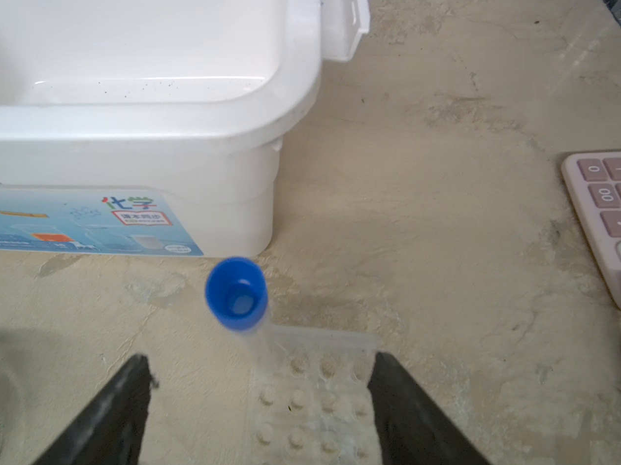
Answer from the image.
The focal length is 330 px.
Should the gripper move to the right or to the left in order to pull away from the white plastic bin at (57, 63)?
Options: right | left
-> right
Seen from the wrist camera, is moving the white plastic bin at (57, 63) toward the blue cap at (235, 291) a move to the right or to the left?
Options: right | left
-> right
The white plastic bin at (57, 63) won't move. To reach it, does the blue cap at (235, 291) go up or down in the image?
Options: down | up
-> up
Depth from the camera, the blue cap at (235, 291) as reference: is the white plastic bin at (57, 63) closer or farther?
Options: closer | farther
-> farther
